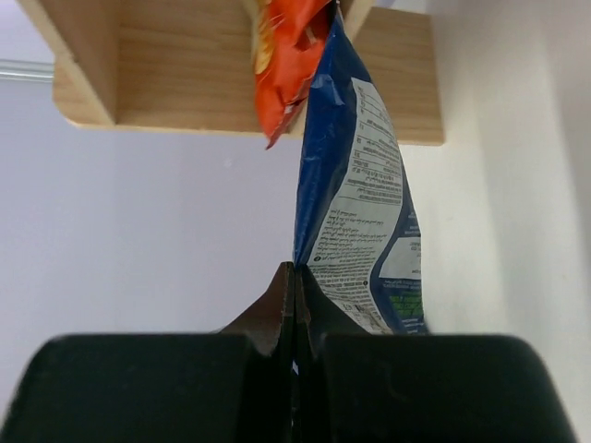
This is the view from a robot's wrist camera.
> how far away is the surface at [23, 343] from the camera in this shot
About 28.0 inches.
> Please report the distance between the lens and the surface at [148, 159].
About 32.1 inches.
> From this vantage point, how far off is the surface at [50, 209]?
About 29.8 inches.
